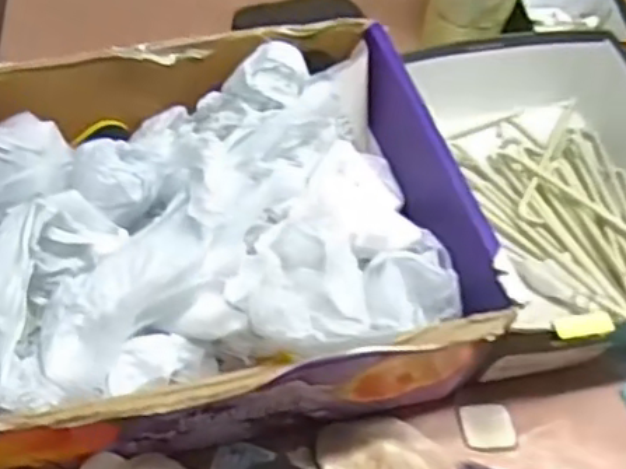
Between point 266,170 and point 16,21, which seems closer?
point 266,170

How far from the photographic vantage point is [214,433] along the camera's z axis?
59.2cm

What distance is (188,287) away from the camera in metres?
0.562

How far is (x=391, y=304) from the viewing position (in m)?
0.587

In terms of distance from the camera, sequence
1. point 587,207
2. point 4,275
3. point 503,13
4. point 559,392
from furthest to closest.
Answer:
1. point 503,13
2. point 587,207
3. point 559,392
4. point 4,275

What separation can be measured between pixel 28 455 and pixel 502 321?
345 millimetres

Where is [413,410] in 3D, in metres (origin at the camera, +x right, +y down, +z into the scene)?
(0.082, 0.148, 0.675)

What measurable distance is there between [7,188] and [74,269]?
101 millimetres

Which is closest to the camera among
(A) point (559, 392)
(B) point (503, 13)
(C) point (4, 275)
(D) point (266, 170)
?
(C) point (4, 275)

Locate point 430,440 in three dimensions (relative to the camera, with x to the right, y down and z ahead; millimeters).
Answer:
(94, 169, 661)

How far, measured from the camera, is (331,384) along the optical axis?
22.50 inches

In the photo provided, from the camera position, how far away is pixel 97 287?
0.556 metres

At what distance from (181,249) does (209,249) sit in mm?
20

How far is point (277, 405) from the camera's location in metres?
0.581

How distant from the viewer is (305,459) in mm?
637

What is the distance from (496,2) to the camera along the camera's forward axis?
2.937 feet

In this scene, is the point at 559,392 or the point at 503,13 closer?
the point at 559,392

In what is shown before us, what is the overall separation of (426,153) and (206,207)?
0.196 metres

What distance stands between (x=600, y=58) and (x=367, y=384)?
458 millimetres

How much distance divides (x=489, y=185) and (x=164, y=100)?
329 mm

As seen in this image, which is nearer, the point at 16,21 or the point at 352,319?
the point at 352,319

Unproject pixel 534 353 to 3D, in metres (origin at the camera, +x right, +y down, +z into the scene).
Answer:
(0.174, 0.097, 0.668)

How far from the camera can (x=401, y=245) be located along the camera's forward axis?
61.8 centimetres
